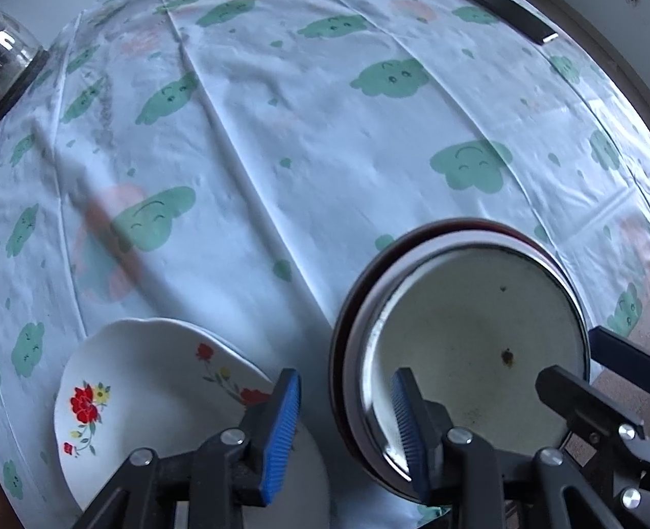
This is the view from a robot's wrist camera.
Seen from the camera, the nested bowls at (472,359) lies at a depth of 14.3 centimetres.
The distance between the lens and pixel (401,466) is 9.9 centimetres.
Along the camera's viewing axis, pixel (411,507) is 14.4 centimetres out.
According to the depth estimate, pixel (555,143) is 20.2 centimetres from the camera.
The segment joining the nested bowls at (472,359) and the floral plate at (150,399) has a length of 18.4 centimetres.
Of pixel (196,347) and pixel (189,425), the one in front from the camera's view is pixel (196,347).
